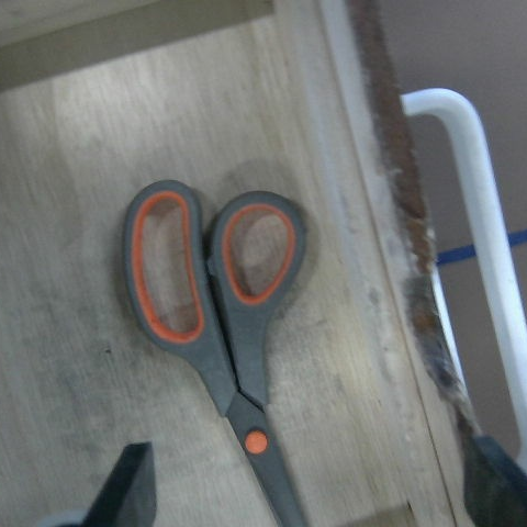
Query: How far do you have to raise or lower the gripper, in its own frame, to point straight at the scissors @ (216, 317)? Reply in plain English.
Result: You'd move 2.8 cm up.
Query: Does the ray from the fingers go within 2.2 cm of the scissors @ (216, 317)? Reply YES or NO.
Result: NO
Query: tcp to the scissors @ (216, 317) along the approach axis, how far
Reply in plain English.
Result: 6.6 cm in the pointing direction.
